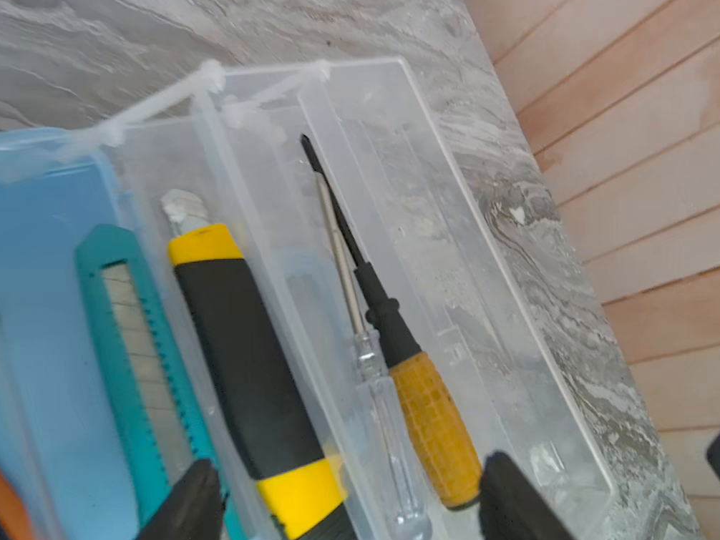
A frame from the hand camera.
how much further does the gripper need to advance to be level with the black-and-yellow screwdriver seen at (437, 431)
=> 2.8 in
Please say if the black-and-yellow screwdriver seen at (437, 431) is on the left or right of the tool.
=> Right
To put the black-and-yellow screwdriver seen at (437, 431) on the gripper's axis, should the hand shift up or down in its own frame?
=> Down
